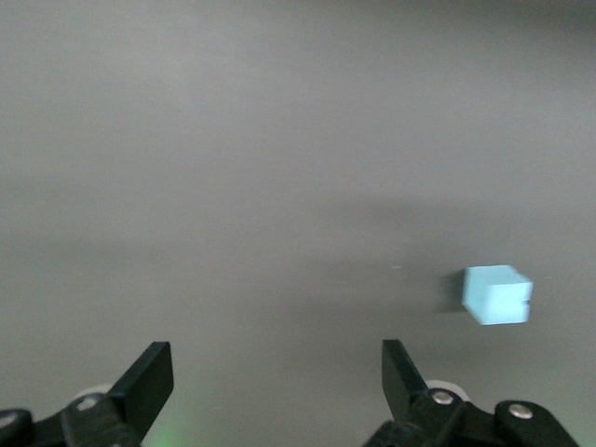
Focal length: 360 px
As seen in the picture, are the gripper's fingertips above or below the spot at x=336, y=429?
In the picture, the gripper's fingertips are above the spot at x=336, y=429.
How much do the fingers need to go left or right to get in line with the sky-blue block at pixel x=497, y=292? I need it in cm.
26 centimetres right, more or less.
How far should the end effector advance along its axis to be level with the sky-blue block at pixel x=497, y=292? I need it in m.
About 0.30 metres, forward only.
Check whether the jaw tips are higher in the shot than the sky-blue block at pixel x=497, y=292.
No.
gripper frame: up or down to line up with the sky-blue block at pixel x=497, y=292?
The gripper should go down.
